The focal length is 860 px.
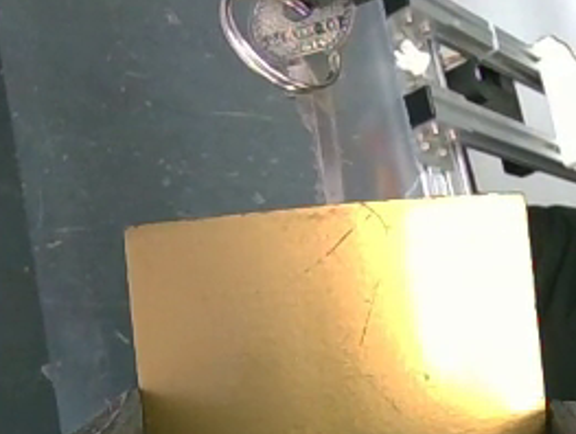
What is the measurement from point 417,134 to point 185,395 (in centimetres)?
65.3

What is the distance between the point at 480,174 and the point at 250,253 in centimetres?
90.5

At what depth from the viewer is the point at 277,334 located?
134mm

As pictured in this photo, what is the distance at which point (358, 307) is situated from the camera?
13.4cm

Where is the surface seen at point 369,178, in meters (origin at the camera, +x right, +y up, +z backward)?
(0.065, 0.029, -0.685)

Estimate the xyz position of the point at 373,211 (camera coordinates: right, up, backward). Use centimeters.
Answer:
(1.4, 0.1, -13.5)

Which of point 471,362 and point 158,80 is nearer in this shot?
point 471,362

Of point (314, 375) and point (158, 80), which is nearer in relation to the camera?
point (314, 375)

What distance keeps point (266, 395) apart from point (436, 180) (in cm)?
65.1

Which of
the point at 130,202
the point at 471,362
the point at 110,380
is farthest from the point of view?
the point at 130,202

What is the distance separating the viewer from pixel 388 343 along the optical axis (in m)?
0.13

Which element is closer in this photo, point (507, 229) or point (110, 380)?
point (507, 229)

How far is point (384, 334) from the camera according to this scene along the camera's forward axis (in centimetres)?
13.3

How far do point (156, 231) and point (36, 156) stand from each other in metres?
0.34

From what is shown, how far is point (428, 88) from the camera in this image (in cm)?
76.9

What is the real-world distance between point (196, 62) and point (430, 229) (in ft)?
1.52

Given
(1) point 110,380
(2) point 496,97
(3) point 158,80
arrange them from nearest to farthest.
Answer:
(1) point 110,380
(3) point 158,80
(2) point 496,97

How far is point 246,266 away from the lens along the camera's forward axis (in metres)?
0.14

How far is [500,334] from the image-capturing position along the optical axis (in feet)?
0.44

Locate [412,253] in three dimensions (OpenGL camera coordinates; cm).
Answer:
(2.0, -0.6, -13.4)

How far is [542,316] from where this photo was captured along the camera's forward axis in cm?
97.2

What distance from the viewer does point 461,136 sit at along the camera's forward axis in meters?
0.81

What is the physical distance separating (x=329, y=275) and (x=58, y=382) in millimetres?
320
